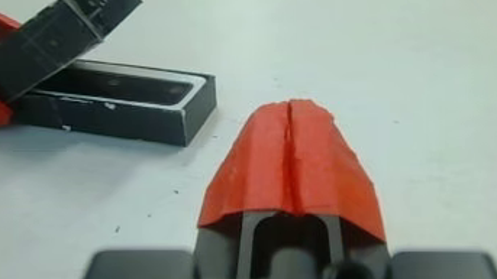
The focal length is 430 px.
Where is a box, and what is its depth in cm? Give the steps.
Location: (119, 122)
Opposite edges: (34, 90), (211, 112)
Size in the image = √((211 − 34)² + (112 − 90)²) = 178 px
True size ≈ 9.5 cm
Distance = focal length × true size ÷ size in the image = 430 × 9.5 ÷ 178 = 22.9 cm
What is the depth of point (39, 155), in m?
0.224
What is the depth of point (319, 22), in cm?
37.4
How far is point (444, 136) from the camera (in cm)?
24.3
